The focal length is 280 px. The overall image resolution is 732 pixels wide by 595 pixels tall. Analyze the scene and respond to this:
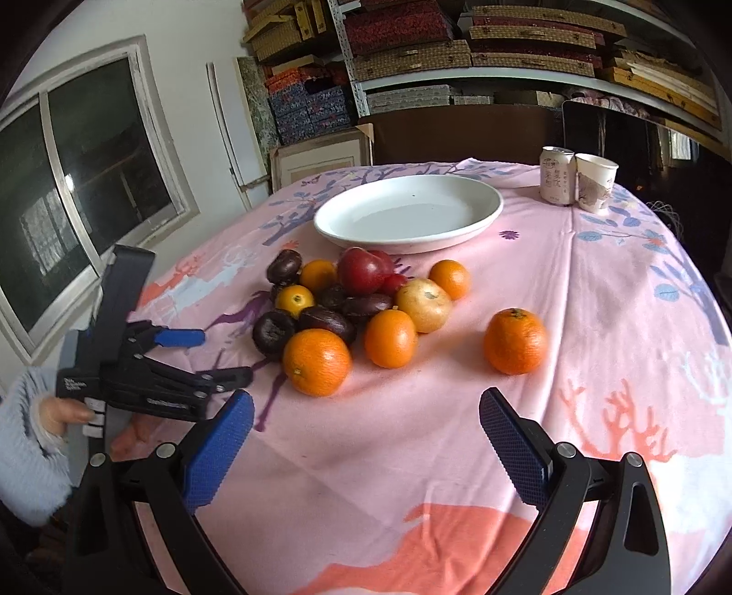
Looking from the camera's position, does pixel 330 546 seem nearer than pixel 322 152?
Yes

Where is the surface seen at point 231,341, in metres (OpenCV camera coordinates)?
(-0.141, 0.030, 0.265)

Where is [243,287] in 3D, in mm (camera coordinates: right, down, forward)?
(-163, -32, 344)

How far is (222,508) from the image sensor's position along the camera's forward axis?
131 mm

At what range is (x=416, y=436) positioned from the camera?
156mm

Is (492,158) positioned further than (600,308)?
Yes

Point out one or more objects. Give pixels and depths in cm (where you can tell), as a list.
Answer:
- drink can [556, 176]: 32.7 cm
- empty white plate [485, 213]
- paper cup [595, 183]: 28.2 cm
- blue sleeve [28, 440]

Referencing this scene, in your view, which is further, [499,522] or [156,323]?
[156,323]

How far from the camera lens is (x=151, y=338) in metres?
0.205

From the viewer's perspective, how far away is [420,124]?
3.397 ft

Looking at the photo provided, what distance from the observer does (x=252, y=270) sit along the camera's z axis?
374 millimetres

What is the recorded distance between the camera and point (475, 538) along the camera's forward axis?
0.098 meters

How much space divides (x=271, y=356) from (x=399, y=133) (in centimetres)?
124.0

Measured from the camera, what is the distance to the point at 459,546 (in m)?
0.097

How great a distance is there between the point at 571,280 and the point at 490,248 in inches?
4.01

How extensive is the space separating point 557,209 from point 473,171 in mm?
239

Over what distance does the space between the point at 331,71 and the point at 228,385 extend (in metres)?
1.939

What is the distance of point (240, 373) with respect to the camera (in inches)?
8.05
